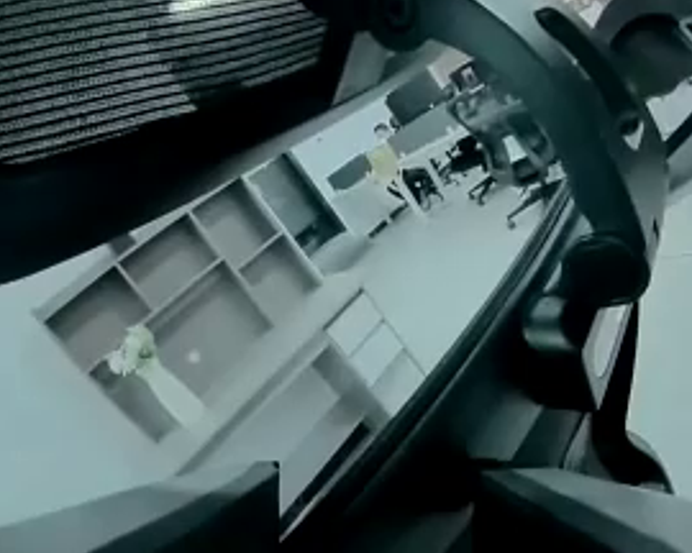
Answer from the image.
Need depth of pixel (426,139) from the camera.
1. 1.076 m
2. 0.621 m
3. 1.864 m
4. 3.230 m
4. 3.230 m
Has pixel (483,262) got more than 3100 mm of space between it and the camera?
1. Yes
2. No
2. No
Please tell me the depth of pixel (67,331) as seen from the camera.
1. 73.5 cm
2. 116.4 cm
2. 116.4 cm
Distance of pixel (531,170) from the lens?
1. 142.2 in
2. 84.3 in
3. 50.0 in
2. 84.3 in
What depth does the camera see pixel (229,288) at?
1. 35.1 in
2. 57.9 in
2. 57.9 in
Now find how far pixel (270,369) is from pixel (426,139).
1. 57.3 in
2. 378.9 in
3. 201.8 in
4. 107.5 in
4. 107.5 in
